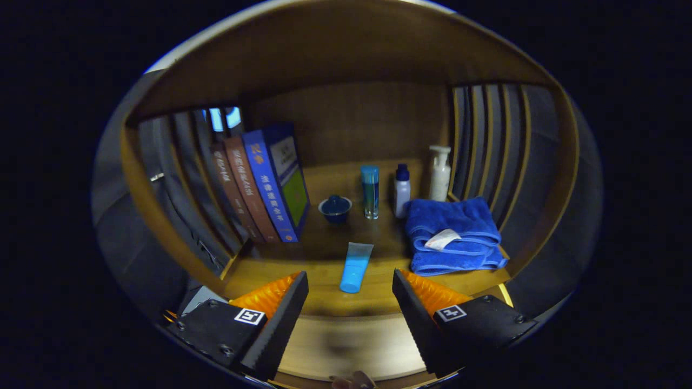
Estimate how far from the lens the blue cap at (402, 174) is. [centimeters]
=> 37.0 centimeters
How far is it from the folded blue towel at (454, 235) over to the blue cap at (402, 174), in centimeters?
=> 19.2 centimeters
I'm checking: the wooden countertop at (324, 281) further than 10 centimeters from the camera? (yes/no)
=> yes
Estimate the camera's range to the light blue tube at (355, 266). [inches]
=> 10.8 inches
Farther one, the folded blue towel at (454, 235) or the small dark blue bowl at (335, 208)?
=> the small dark blue bowl
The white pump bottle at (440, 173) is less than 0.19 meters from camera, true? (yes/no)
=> no
